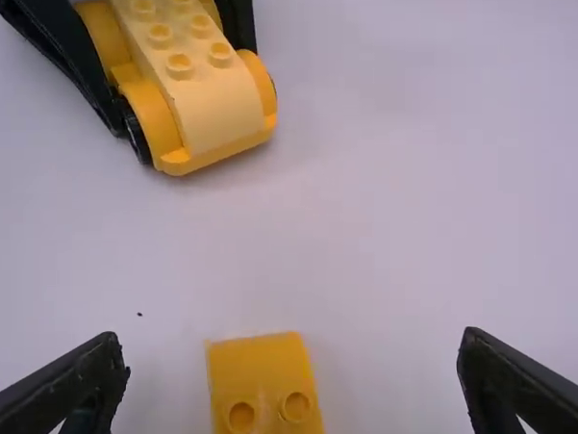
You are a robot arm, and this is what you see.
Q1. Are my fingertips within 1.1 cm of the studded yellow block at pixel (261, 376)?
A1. no

